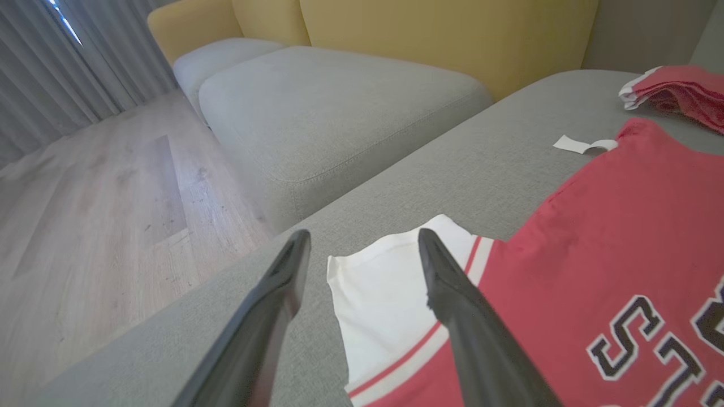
- What depth does the camera see the surface at (151, 272) at? No need to be exact. Tell me briefly.
- It's 873 millimetres away.
- How far from the camera would you say the surface at (107, 156) is? No need to be exact. Tell me briefly.
- 1758 millimetres from the camera.
- quick q: the surface at (670, 216) under 100 millimetres from the cam?
- No
- closer one? the surface at (349, 308) / the surface at (80, 54)
Tell me briefly.
- The surface at (349, 308) is closest.
- Pick the farther one: the surface at (140, 55) or the surface at (443, 229). Tell me briefly.
- The surface at (140, 55) is further.
- Measure the surface at (107, 156) to the surface at (349, 308), straight line. No need to be exact. Tell me briefly.
- About 2316 millimetres, straight-line.
